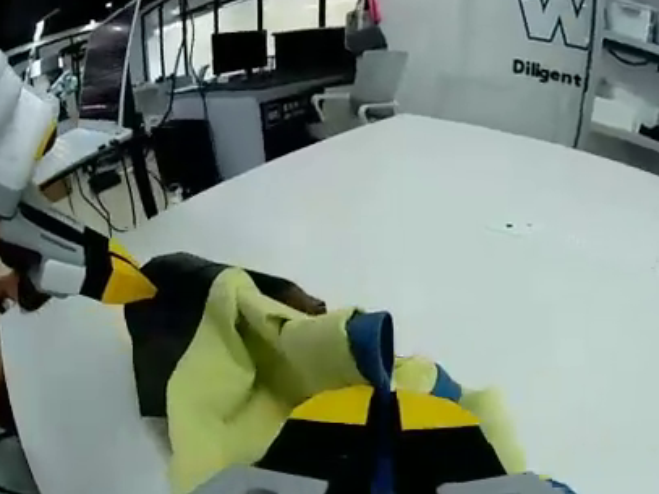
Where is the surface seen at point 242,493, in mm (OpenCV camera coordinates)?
(-20, 50, 55)

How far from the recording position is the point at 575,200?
1.625 feet

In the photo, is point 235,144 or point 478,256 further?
point 235,144

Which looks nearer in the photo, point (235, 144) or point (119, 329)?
point (119, 329)

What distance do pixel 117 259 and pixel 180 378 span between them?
0.09 metres

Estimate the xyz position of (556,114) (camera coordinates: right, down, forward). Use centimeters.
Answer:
(70.5, -42.1, 84.6)

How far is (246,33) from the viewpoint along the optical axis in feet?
7.90

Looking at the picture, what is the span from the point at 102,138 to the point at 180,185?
207.3cm

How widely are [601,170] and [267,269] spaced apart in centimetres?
79.7

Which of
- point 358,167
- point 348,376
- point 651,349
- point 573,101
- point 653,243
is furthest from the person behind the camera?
point 573,101

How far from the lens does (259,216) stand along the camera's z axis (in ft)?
1.62

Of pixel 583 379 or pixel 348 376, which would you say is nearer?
pixel 348 376

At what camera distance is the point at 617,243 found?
14.64 inches

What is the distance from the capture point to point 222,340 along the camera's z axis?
204mm

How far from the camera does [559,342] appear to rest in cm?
25.5

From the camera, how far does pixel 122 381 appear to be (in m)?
0.25

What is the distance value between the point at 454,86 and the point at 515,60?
1583 mm

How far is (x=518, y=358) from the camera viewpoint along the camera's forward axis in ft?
0.82

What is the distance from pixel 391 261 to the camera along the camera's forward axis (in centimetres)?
38.2

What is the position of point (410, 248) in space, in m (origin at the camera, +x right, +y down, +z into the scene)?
(0.097, 0.002, 0.401)

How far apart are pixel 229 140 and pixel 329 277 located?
2123mm

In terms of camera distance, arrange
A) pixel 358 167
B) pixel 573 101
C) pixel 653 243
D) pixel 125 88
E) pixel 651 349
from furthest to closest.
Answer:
pixel 573 101 → pixel 358 167 → pixel 125 88 → pixel 653 243 → pixel 651 349

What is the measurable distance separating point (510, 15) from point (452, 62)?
616 mm
